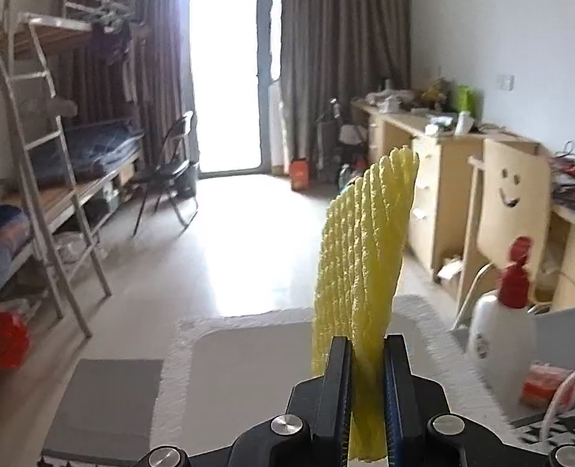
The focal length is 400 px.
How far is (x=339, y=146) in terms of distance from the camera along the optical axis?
311.1cm

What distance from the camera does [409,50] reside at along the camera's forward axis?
3302 mm

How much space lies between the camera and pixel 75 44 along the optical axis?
8.323 ft

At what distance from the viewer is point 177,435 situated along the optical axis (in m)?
0.172

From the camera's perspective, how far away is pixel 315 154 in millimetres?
3449

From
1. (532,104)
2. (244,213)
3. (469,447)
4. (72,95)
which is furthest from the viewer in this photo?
(72,95)

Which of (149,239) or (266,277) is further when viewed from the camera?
(149,239)

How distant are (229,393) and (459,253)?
1854 millimetres

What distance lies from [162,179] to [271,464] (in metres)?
2.961

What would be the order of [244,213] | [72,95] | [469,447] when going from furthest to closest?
[72,95]
[244,213]
[469,447]

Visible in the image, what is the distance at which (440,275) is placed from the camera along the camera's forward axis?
5.846 ft

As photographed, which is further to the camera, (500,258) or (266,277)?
(266,277)

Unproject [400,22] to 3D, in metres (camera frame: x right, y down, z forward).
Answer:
(0.960, -1.966, 3.205)

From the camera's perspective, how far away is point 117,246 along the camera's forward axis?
2558 mm

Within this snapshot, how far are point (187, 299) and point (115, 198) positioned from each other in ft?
4.799

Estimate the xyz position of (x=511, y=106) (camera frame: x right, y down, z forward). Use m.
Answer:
(1.192, -0.714, 1.844)

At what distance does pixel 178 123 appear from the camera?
265.2cm

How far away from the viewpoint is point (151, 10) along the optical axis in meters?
3.033

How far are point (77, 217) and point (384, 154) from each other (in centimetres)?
189.0

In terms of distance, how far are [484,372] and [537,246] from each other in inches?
33.89

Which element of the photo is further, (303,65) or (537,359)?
(303,65)

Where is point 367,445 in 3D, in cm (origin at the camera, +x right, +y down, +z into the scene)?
(1.9, 5.7, 9.5)

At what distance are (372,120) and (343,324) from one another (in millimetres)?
2851
